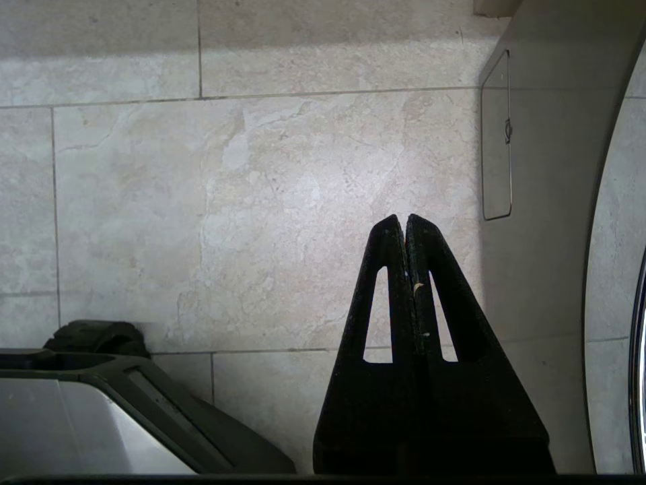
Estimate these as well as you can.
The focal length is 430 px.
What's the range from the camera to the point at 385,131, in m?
0.561 m
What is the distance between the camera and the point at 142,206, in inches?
23.7 in
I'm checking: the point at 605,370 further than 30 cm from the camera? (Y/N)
N
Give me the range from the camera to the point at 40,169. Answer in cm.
61.7 cm
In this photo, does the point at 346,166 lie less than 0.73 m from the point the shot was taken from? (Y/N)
Y
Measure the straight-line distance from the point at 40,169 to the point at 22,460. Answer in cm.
39.9 cm
